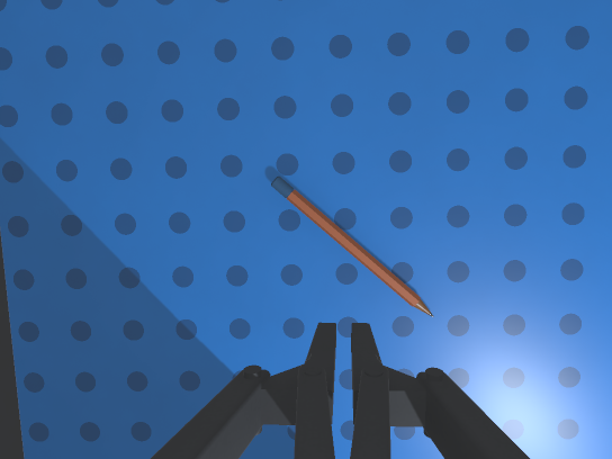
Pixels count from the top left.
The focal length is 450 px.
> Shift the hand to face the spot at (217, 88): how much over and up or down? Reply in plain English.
Translate 0.089 m left and 0.108 m up.
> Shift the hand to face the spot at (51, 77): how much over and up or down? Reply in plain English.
Translate 0.207 m left and 0.117 m up.
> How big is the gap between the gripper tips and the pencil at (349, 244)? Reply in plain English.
0.160 m in a straight line.
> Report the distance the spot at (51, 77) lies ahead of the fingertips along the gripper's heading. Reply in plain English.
It's 0.172 m.
